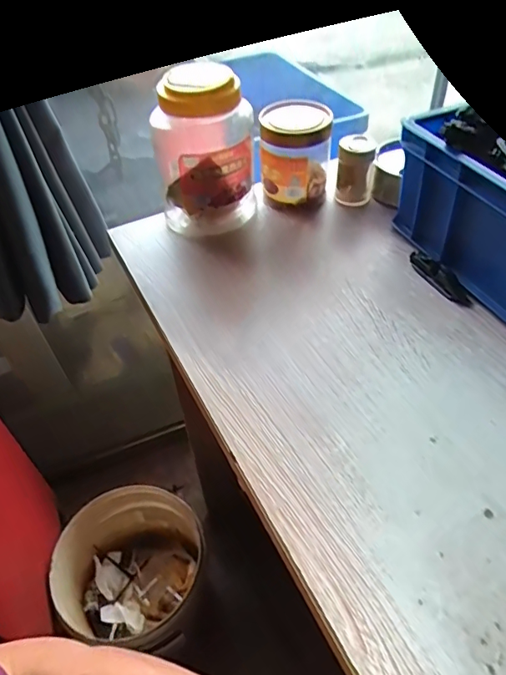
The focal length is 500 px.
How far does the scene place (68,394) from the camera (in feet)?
4.348

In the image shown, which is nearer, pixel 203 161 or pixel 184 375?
pixel 184 375

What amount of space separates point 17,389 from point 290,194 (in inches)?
35.13

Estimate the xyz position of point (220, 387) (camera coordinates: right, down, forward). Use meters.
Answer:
(-0.029, 0.044, 0.441)

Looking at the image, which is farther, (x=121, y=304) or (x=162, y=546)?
(x=121, y=304)

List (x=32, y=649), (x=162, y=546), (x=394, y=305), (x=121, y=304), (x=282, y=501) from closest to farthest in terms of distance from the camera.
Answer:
(x=32, y=649), (x=282, y=501), (x=394, y=305), (x=162, y=546), (x=121, y=304)

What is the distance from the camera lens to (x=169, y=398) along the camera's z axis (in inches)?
60.92

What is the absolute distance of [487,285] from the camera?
488mm

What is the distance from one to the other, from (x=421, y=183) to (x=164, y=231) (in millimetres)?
323

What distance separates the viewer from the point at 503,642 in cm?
30.1

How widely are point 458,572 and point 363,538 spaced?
0.064m

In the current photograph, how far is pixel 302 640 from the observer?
0.775 m

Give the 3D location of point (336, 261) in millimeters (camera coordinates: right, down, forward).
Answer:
(95, -87, 566)

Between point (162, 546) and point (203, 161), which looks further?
point (162, 546)

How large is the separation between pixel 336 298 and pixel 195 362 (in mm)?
161

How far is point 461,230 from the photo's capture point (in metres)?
0.496

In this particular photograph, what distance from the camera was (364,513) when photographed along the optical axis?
361 millimetres

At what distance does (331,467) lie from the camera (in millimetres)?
387

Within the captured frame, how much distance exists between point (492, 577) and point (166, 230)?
1.704 ft

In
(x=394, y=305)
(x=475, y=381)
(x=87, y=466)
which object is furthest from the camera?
(x=87, y=466)

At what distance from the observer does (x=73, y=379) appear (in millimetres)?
1325

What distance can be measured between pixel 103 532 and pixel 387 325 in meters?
0.745

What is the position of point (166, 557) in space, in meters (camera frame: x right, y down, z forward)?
(-0.173, 0.442, 0.999)
